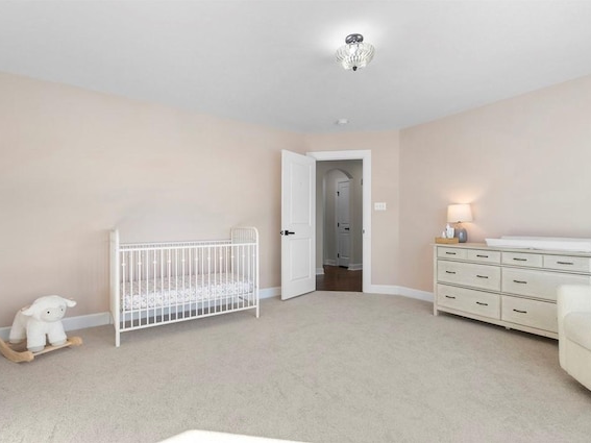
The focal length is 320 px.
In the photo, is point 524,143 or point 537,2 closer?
point 537,2

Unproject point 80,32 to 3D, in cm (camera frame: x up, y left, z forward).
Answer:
(121, 138, 205)

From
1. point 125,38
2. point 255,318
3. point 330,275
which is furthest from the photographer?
point 330,275

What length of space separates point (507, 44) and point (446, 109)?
136 centimetres

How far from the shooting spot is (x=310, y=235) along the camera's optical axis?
4402 millimetres

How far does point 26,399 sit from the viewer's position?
1777 millimetres

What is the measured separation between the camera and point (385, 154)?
432cm

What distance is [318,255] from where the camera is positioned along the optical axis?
586 centimetres

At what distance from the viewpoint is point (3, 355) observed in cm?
231

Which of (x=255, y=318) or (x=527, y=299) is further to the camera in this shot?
(x=255, y=318)

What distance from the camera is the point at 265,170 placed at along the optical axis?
4.15 meters

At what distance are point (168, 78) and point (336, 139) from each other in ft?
7.86

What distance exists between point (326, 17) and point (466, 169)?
2484 millimetres

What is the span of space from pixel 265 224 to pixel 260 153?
3.01 feet

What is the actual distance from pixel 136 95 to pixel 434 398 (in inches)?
137

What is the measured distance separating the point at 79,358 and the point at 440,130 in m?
4.18

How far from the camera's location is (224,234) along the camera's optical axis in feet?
12.4

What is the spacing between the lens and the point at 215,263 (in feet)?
11.8

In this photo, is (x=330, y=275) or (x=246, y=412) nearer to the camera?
(x=246, y=412)

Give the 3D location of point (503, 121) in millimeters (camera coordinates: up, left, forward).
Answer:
(1007, -2099, 3195)

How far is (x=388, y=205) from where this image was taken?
432 centimetres

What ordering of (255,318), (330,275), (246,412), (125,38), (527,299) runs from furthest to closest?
(330,275) → (255,318) → (527,299) → (125,38) → (246,412)

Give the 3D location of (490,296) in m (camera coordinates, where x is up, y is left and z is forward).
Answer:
(-0.69, -1.79, 2.91)
